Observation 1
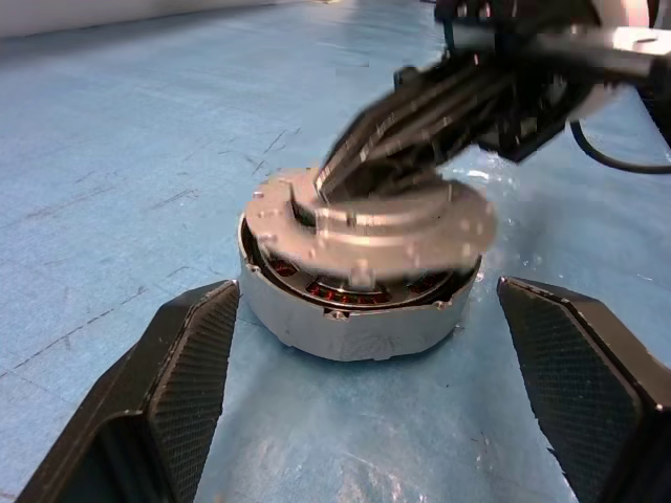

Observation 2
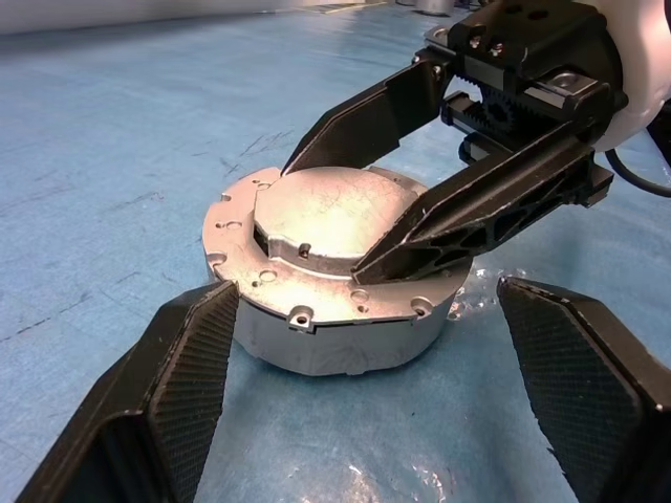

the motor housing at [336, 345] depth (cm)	11.9
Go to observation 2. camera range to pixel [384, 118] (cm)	16.1
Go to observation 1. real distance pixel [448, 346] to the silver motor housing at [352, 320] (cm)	5.1
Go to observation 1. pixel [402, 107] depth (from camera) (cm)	13.0
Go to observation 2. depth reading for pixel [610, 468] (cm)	6.3
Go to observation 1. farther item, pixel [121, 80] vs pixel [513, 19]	pixel [121, 80]
